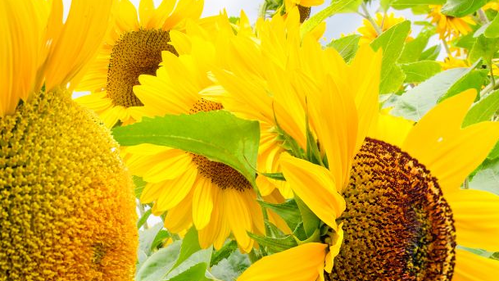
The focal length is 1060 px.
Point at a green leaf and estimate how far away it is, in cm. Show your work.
Pixel: (200, 137)
Edge pixels: (113, 129), (257, 146)
Size in pixels = √((257 − 113)² + (146 − 129)²) = 145 px
Actual size ≈ 8.1 cm
Depth = focal length × actual size ÷ size in pixels = 1060 × 8.1 ÷ 145 = 59.2 cm
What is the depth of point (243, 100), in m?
0.65
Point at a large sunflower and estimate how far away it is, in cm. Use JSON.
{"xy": [365, 265], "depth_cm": 63.2}
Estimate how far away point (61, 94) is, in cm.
54.8
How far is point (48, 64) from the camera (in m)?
0.54
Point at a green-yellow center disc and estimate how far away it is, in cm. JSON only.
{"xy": [35, 248], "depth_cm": 51.4}
